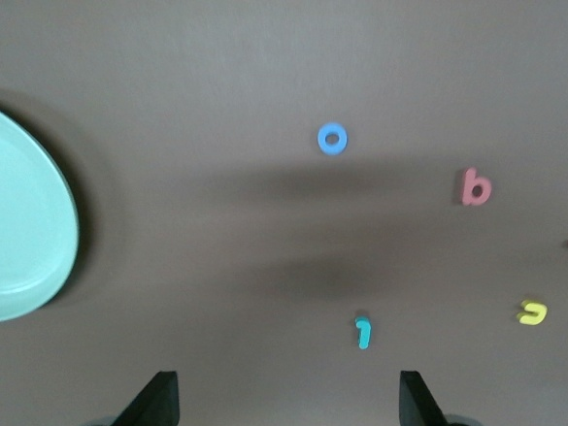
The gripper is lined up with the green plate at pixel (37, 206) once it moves 228 millimetres left and 75 millimetres up.
